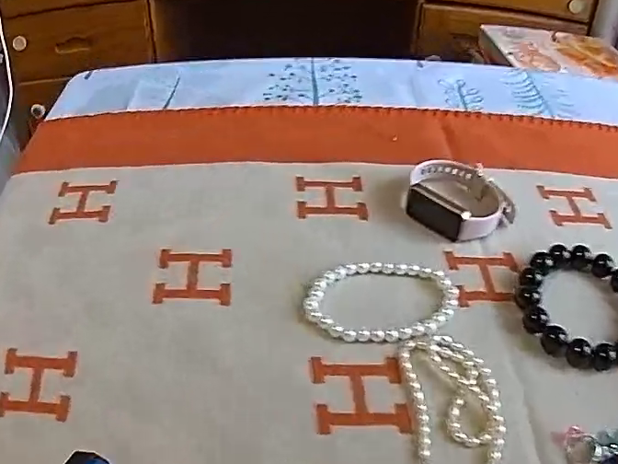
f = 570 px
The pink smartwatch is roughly 71 mm across.
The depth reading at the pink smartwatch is 369 mm.
